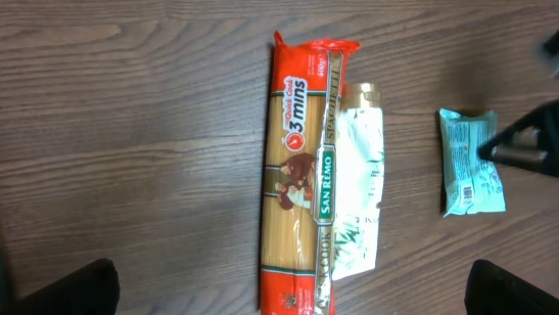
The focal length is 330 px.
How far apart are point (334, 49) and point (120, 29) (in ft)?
0.71

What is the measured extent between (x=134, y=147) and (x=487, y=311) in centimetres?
32.9

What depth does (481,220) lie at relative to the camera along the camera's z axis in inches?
16.89

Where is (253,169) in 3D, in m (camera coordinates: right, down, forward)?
(-0.028, 0.013, 0.363)

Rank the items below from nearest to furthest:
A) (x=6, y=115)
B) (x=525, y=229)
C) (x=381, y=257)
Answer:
(x=6, y=115) → (x=381, y=257) → (x=525, y=229)

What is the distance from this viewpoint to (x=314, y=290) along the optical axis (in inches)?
13.10

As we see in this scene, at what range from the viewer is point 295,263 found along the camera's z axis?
1.095ft

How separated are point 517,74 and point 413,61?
164 millimetres

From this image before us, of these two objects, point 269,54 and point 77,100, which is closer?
point 77,100

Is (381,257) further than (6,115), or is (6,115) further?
(381,257)

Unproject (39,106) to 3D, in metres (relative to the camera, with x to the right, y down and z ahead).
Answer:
(-0.229, -0.048, 0.318)

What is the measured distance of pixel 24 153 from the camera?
1.034ft

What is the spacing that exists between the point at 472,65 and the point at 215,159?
351 millimetres

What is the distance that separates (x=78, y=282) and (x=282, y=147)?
0.877 feet

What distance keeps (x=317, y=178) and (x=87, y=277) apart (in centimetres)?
26.2

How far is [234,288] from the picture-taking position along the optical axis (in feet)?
1.17

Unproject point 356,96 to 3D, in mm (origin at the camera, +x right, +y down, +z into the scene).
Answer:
(79, -63, 343)

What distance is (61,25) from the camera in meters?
0.32

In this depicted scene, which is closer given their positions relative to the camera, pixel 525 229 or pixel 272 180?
pixel 272 180

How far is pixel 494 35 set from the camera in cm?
43.6

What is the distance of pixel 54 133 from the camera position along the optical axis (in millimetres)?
321

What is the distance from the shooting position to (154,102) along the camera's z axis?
0.34 meters

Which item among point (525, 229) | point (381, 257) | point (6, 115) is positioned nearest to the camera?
point (6, 115)
